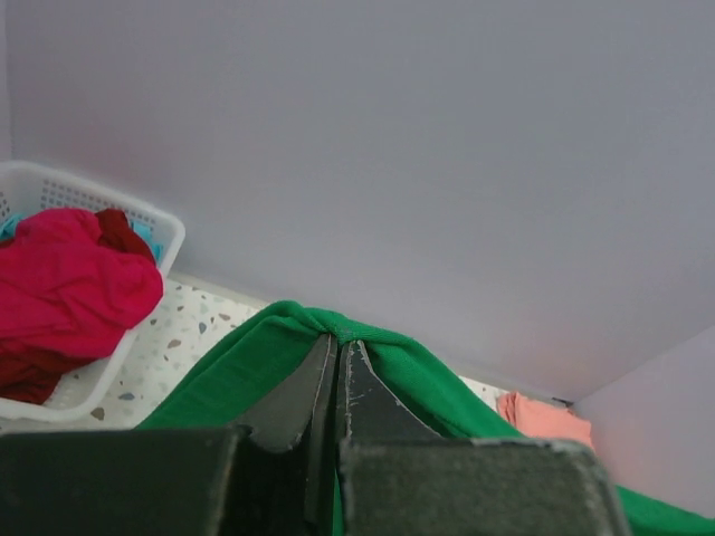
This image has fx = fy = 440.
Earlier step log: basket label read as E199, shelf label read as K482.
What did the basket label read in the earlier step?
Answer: E199
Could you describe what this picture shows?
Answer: A dark gripper is at a piece of green fabric on a white speckled surface, with a white basket of red and blue cloth to the left, a folded salmon-pink cloth to the right, and plain pale walls behind.
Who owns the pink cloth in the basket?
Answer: Can't tell from the photo.
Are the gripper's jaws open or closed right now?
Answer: Closed, or very nearly so.
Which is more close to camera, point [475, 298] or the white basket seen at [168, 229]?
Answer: white basket seen at [168, 229]
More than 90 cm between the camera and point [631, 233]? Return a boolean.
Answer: false
